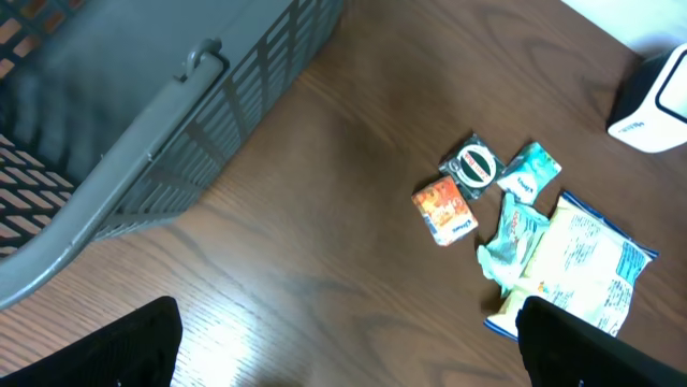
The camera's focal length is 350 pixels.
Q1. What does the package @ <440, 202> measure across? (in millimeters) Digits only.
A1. 55

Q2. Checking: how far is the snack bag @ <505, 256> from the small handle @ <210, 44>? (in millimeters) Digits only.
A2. 409

